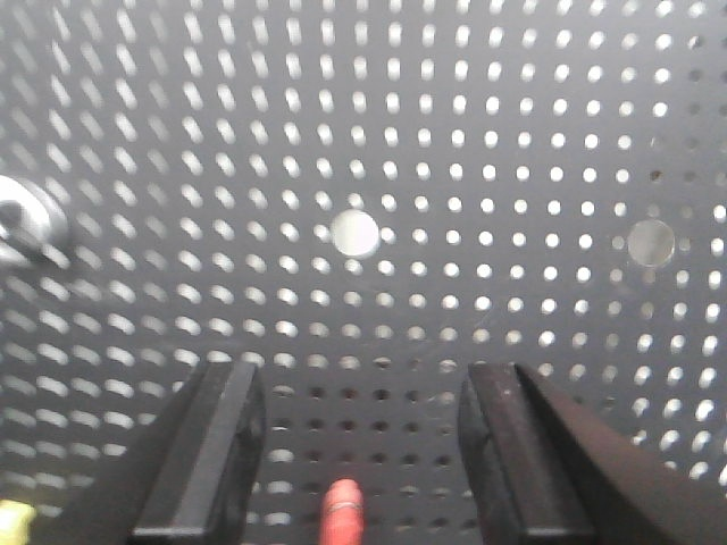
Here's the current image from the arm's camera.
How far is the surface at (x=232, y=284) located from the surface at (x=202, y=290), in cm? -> It comes to 1.5 centimetres.
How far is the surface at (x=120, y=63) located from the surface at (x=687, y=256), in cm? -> It comes to 28.2 centimetres.
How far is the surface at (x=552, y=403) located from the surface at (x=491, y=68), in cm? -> It comes to 20.6 centimetres.
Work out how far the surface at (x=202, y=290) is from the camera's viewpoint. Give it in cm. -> 27.5 centimetres from the camera.
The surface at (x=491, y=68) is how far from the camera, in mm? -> 263 millimetres, roughly.
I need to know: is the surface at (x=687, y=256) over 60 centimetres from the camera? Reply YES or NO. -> NO
